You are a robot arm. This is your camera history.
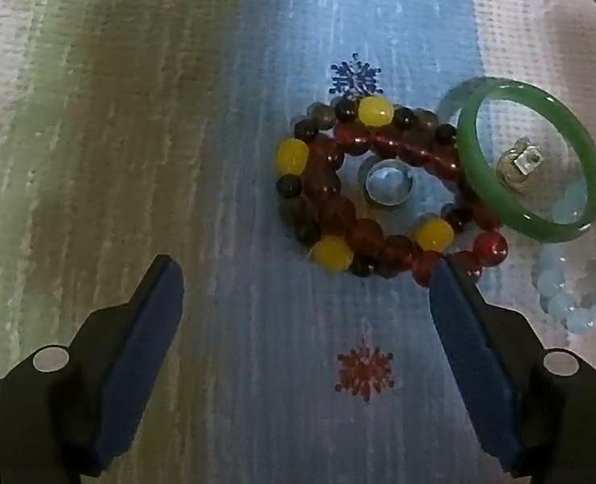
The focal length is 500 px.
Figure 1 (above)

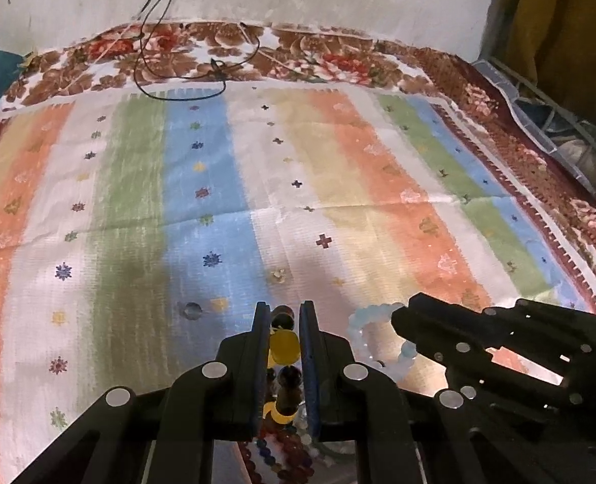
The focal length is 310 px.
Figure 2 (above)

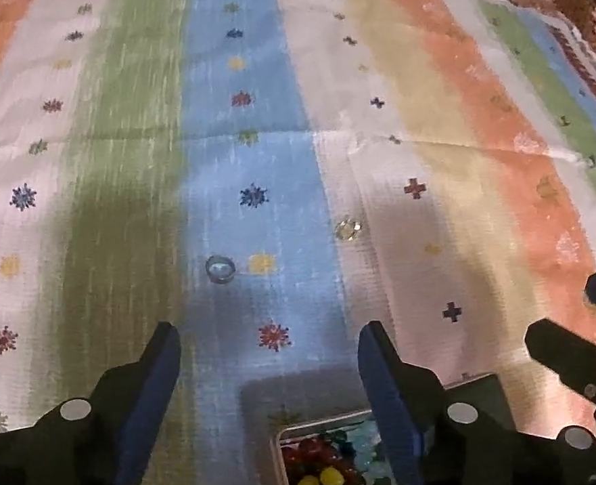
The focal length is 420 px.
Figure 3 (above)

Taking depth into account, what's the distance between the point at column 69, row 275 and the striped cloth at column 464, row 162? 372 mm
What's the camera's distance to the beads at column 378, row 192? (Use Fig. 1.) 186 mm
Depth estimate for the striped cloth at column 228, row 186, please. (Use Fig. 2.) 437 mm
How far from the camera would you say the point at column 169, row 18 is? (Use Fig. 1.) 189 mm
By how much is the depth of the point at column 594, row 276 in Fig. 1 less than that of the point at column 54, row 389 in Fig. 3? 30 mm
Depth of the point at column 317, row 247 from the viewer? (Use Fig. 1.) 179 mm
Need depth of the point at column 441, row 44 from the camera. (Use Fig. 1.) 200 mm
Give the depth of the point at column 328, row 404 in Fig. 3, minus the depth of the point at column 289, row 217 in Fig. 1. 77 mm
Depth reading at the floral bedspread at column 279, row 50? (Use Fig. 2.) 756 mm
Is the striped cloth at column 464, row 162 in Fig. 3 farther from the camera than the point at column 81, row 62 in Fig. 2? No
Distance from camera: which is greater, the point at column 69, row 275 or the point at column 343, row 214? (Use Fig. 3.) The point at column 343, row 214
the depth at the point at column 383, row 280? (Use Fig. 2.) 385 mm
